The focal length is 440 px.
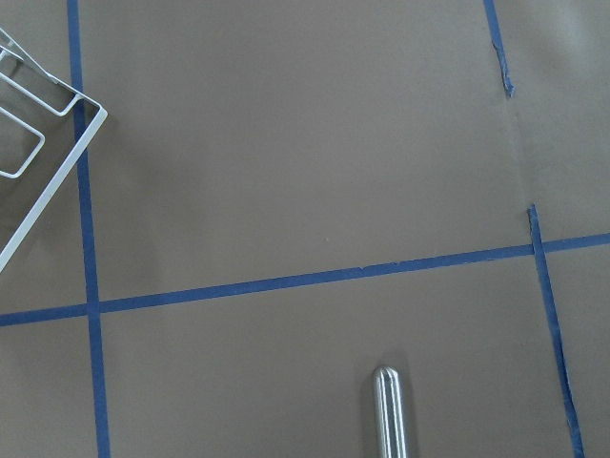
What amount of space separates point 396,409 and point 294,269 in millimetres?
148

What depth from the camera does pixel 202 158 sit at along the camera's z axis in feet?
1.314

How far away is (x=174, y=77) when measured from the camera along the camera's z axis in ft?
1.342

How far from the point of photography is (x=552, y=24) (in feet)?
1.447

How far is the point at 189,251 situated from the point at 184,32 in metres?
0.206

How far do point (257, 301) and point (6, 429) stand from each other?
0.750 ft

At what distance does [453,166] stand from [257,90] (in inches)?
7.70

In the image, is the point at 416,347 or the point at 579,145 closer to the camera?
the point at 416,347

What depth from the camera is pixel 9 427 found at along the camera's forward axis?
14.19 inches

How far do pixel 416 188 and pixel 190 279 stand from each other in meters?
0.220

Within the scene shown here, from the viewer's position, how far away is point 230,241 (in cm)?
39.2

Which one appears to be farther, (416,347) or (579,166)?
(579,166)

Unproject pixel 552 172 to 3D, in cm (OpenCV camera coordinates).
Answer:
(23.4, -5.6, 42.0)

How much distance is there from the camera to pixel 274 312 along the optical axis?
15.22 inches

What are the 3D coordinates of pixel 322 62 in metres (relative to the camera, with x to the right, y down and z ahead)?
(0.016, -0.160, 0.420)

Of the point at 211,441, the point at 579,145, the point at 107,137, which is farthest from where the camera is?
the point at 579,145

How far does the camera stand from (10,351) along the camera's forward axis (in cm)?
36.8

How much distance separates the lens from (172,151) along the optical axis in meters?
0.400

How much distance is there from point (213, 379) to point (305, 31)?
32.9 centimetres

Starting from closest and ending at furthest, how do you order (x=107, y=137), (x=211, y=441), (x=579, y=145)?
(x=211, y=441) < (x=107, y=137) < (x=579, y=145)

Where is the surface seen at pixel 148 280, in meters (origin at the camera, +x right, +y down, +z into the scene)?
(-0.136, 0.042, 0.383)

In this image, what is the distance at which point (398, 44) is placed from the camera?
1.403 ft
